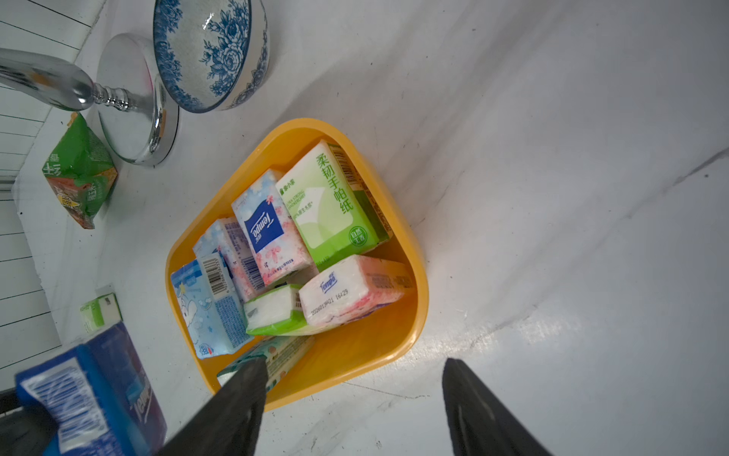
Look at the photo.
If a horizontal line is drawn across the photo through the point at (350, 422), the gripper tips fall above it.
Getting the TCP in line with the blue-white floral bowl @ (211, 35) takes 14.3 cm to the left and 13.4 cm up.
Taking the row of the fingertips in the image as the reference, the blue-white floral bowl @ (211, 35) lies above it.
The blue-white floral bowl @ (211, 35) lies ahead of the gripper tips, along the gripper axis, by 23.8 cm.
